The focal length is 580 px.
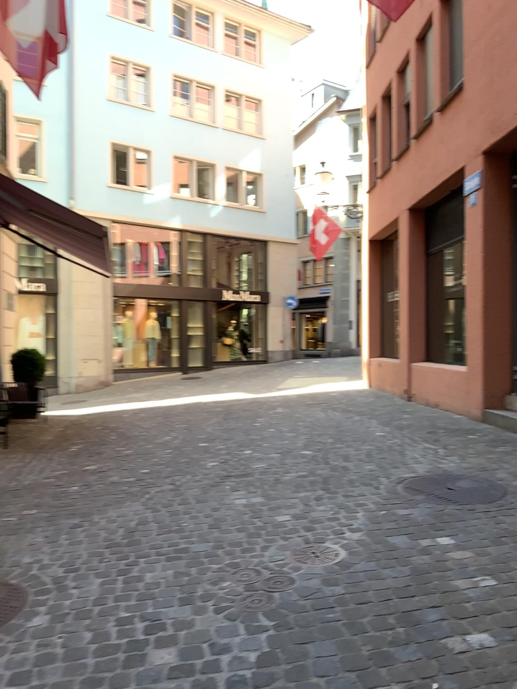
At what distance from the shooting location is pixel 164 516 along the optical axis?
12.2 ft

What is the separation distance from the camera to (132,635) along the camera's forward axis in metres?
2.30

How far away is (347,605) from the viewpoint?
2.43 meters

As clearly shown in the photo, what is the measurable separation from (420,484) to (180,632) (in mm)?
2339

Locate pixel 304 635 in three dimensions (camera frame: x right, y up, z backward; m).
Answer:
(0.17, -1.13, -2.22)

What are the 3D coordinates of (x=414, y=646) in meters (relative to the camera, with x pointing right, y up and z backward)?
(0.57, -1.11, -2.12)

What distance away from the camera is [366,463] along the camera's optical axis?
188 inches

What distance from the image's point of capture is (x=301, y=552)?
3029 mm

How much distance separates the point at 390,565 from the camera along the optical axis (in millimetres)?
2801

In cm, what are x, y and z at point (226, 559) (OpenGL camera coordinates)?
(-17, -112, -298)

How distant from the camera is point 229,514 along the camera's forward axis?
3697 millimetres

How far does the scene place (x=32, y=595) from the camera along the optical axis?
8.87ft

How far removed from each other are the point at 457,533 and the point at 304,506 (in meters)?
1.01

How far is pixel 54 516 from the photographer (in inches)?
153
